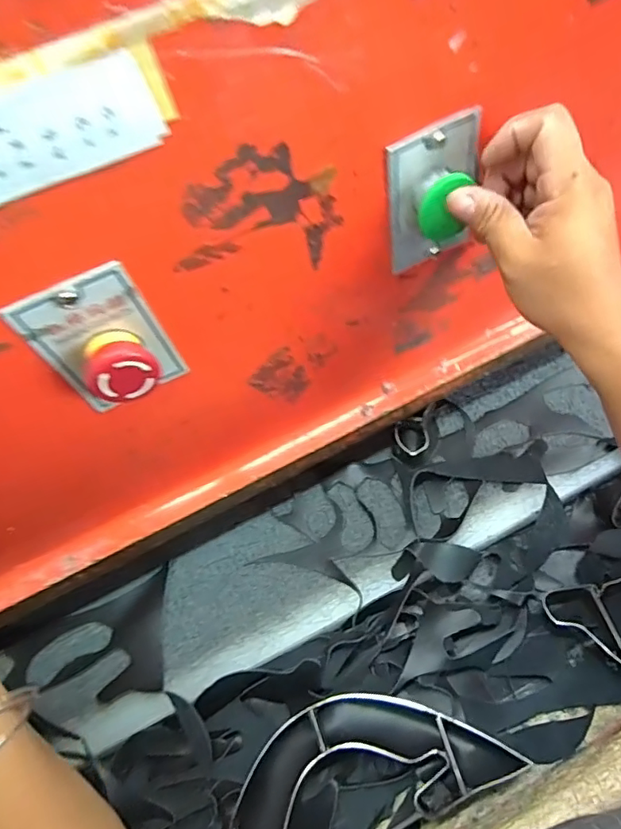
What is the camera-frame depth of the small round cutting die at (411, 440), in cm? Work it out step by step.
Opposite edges: (414, 416), (414, 458)
Actual size parallel to the image plane ~ 4.0 cm
Size in pixels = 458 - 416 = 42 px
Focal length ~ 550 px
Distance from the camera = focal length * actual size / size in pixels = 550 * 4.0 / 42 = 52.4 cm
